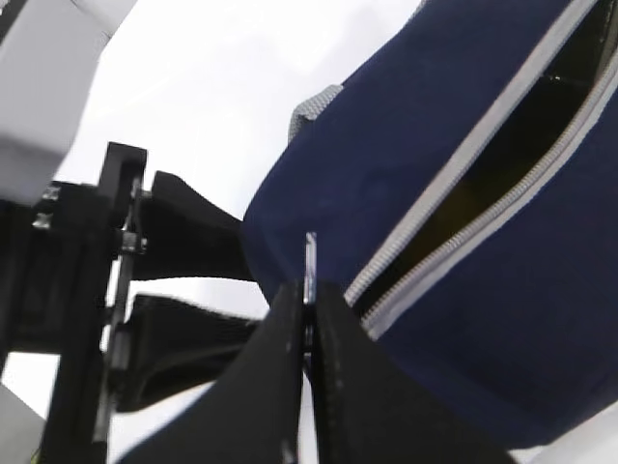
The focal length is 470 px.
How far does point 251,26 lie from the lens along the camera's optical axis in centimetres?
58.2

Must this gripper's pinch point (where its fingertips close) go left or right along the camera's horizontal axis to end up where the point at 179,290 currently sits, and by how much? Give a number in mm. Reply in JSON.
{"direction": "left", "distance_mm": 124}

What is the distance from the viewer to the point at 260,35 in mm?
570

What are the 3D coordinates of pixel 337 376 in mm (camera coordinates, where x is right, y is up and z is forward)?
(4, -26, 77)

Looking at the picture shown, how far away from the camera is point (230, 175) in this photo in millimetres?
495

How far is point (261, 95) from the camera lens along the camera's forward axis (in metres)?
0.529

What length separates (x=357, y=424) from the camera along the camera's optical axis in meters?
0.063

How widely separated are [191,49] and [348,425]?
0.613 m

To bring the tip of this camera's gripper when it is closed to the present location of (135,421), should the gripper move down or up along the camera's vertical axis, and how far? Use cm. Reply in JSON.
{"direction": "down", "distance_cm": 15.9}

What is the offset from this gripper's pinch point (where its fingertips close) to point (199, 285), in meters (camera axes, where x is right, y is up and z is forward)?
(-0.104, -0.041, 0.324)

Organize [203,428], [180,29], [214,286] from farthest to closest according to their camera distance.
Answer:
1. [180,29]
2. [214,286]
3. [203,428]

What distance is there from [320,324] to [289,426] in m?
0.033

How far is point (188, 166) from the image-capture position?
52.1 cm

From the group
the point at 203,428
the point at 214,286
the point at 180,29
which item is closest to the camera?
the point at 203,428

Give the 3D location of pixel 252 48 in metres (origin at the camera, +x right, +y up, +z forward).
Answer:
(-0.070, 0.196, 0.565)

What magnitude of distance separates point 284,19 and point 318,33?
0.057 metres

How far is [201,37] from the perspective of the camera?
0.609 meters

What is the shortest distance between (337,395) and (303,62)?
19.48 inches

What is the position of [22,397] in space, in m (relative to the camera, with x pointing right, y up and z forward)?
(-0.295, -0.188, 0.488)

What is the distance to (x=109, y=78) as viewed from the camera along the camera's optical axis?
0.646 meters

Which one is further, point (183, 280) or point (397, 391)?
point (183, 280)

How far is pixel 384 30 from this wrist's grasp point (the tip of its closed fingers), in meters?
0.446

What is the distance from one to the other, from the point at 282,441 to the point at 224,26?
612mm

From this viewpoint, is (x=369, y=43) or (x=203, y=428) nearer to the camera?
(x=203, y=428)

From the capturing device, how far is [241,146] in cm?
50.9

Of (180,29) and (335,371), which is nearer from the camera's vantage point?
(335,371)
